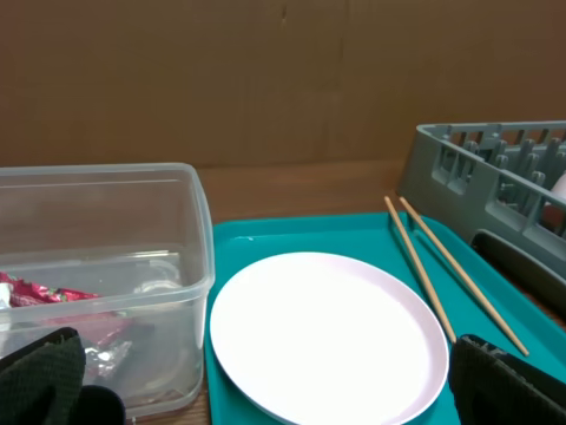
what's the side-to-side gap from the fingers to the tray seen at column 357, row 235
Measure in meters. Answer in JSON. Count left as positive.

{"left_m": -0.107}

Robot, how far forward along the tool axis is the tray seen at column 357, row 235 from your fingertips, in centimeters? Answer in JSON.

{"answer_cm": 33.4}

